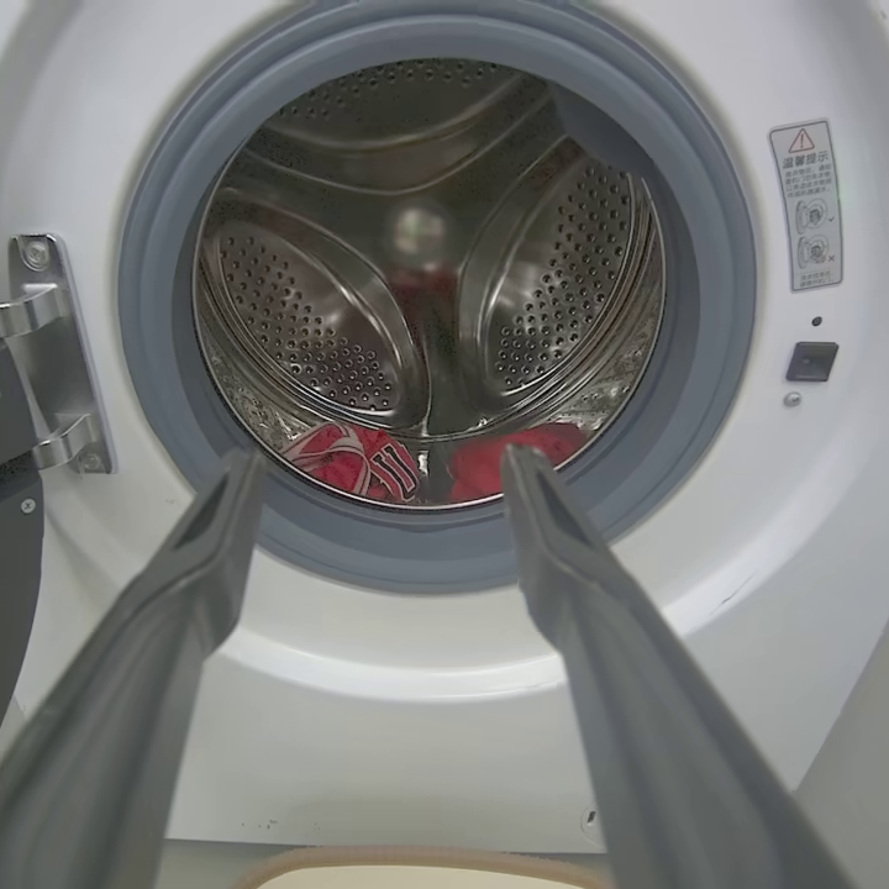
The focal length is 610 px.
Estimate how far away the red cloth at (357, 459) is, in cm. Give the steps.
Physical size ≈ 12.5 cm
Edge pixels: (294, 442), (419, 476)
Apparent size = √((419 - 294)² + (476 - 442)²) = 130 px
Distance from the camera = focal length × physical size / apparent size = 610 × 12.5 / 130 = 58.7 cm
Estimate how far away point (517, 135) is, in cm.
63.3
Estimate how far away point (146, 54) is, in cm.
27.3
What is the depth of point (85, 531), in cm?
38.7
